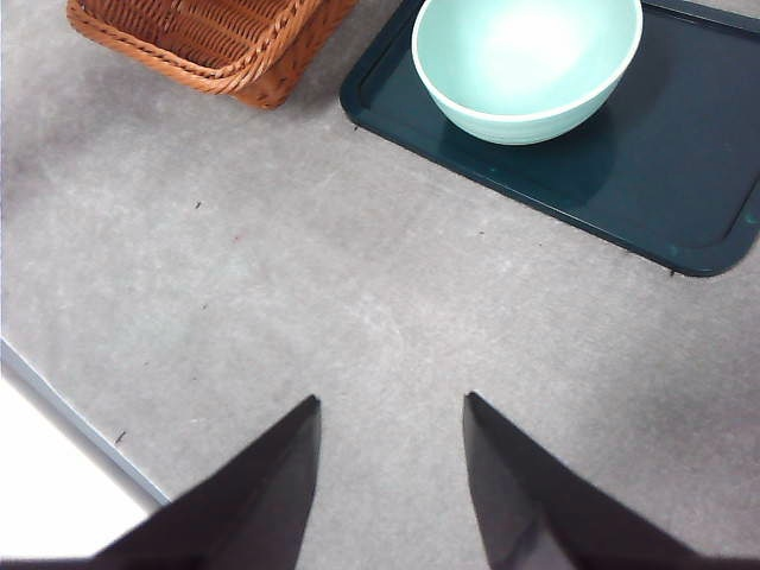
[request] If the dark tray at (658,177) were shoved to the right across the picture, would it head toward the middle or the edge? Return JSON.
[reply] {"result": "the edge"}
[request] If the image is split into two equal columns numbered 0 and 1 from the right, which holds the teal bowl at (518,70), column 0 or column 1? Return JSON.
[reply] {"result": "column 0"}
